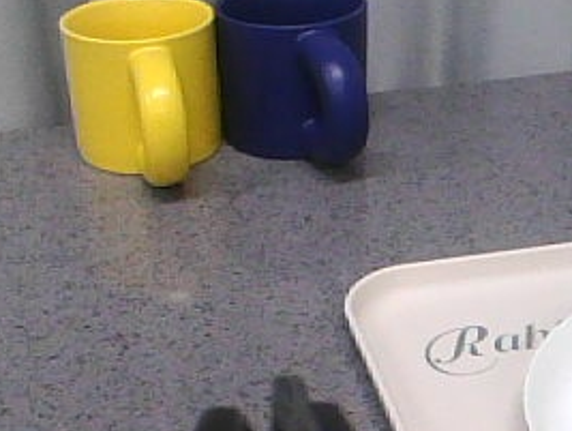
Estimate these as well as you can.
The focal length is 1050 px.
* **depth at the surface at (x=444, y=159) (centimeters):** 60.4
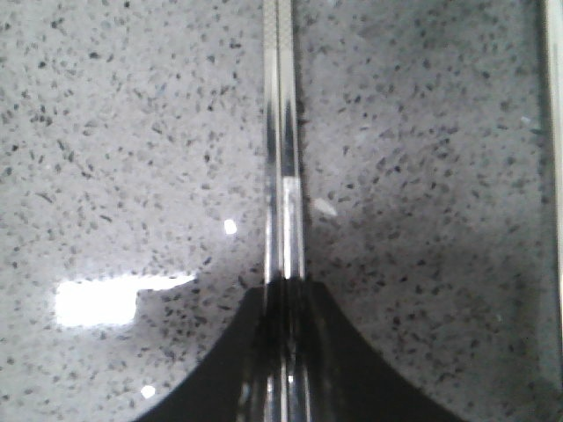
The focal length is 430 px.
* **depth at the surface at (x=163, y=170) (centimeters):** 12.7
